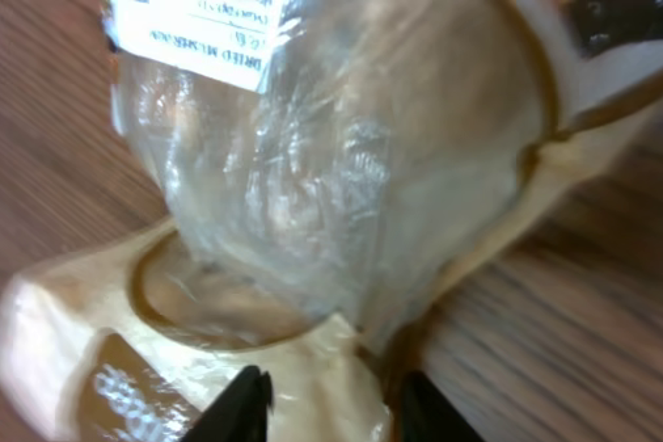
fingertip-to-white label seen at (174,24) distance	9.1 cm
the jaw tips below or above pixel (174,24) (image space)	below
